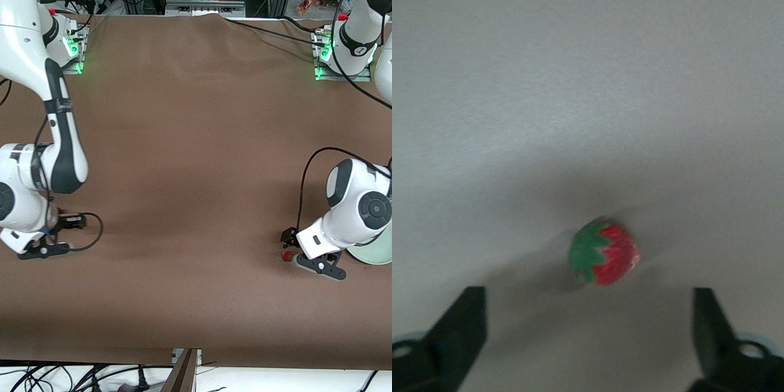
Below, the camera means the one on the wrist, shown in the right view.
Q1. Teleop here, how wide is the berry @ <604, 251> so I can set the jaws in cm? A rough figure will do.
A1. For the berry @ <604, 251>, the width is 3cm.

Q2. Tell me the distance between the camera and the berry @ <604, 251>. Use cm. A rough figure will do.
A2. The berry @ <604, 251> appears at a camera distance of 19cm.

